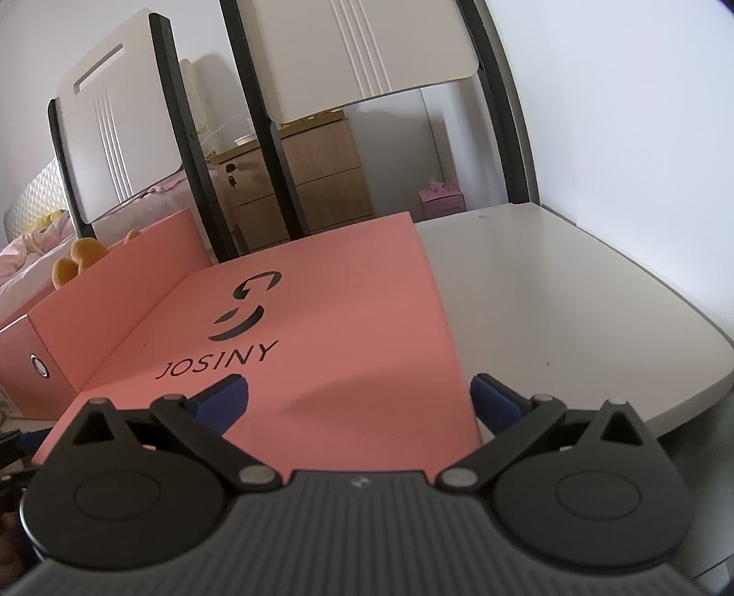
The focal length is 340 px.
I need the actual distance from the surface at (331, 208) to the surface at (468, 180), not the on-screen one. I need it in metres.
about 0.402 m

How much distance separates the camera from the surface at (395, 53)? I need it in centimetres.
about 36.4 cm

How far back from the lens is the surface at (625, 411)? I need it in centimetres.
about 6.5 cm

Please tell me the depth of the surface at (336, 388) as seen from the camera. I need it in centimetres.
about 13.5 cm

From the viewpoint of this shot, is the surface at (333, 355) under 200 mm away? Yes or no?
yes

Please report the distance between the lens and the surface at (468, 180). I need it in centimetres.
about 89.1 cm

